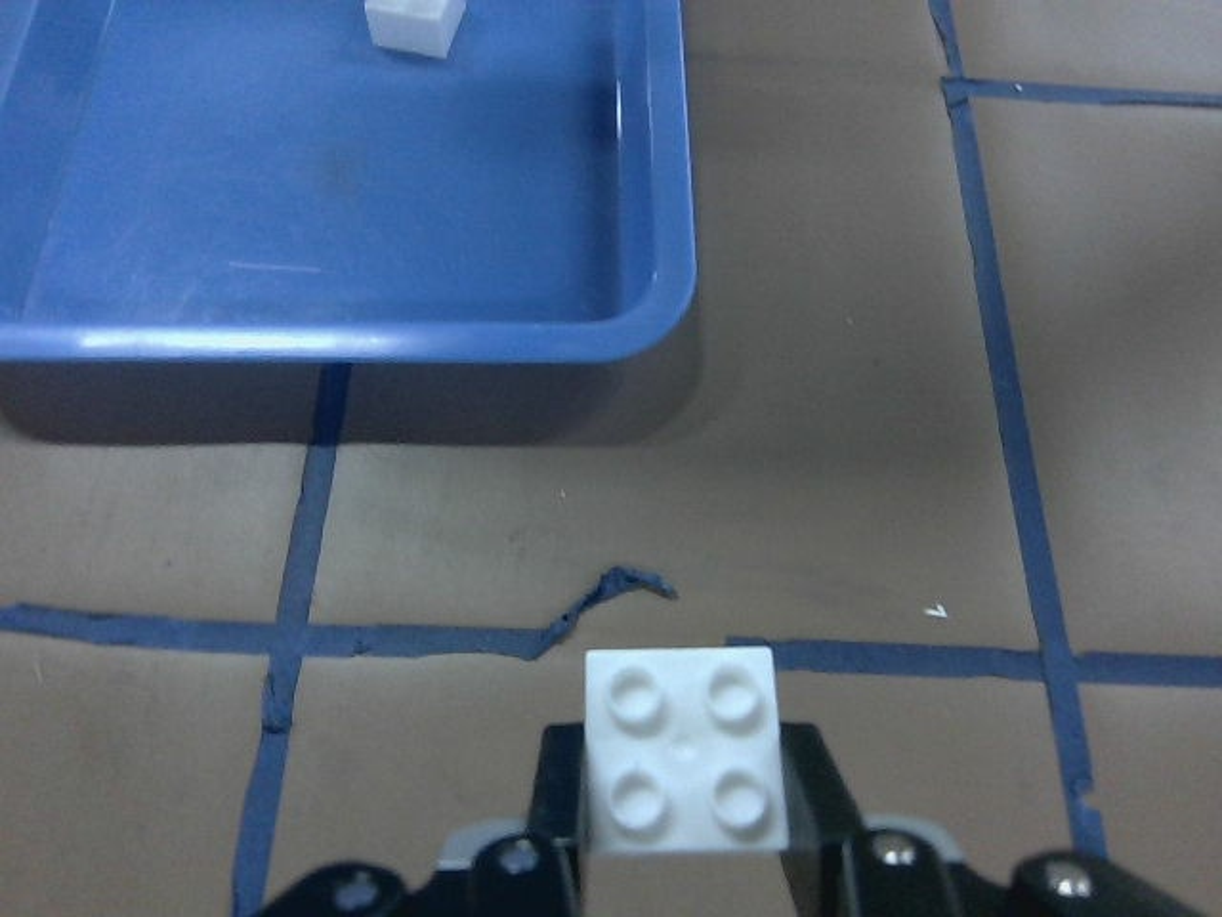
Operator: Toward which side of the frame must the block at <680, 721> be moved to get to the blue tray at <239, 182>? Say left or right.
Robot: left
Operator: in the photo, does the blue tray at <239, 182> have to go down or up to get to the block at <680, 721>?
Robot: down
Operator: Is the block at <680, 721> narrow enough to fit between the fingers when they open to 42 mm? Reply YES or NO.
Robot: YES
Operator: If the block at <680, 721> were pushed to the blue tray at <239, 182>, would it move closer to the viewer or farther from the viewer?
Robot: farther
